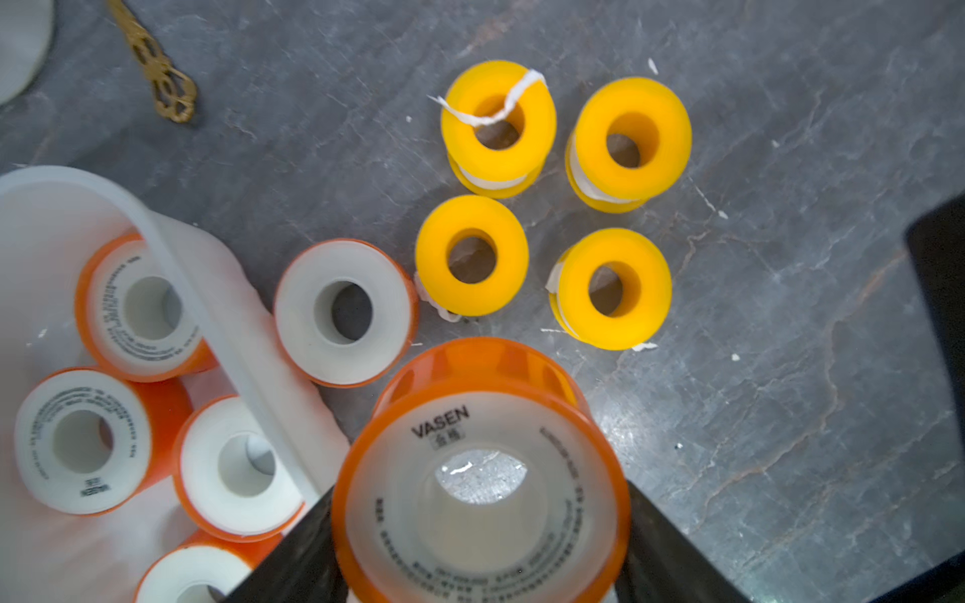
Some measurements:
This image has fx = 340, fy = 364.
Q: To blur out the orange spool seen at column 125, row 300 for privacy, which half of the image can stay sharp, left or right?
A: Right
Q: If the yellow spool seen at column 621, row 249 is struck on the side facing away from the orange-flanged sealing tape spool seen at column 393, row 513, which way does it get knocked from the camera's view, left or right?
A: Left
Q: If a radar at the camera scanned the scene, which of the orange-flanged sealing tape spool seen at column 393, row 513 or the yellow spool seen at column 621, row 249 would give the shorter echo delay?
A: The orange-flanged sealing tape spool
Q: Suppose the yellow spool seen at column 621, row 249 is dragged straight away from the orange-flanged sealing tape spool seen at column 393, row 513. Which way does it move in the camera's view, left or right?
A: Right
Q: In a vertically flipped version of this photo, is the orange spool seen at column 125, row 300 on the left or right?
A: Left
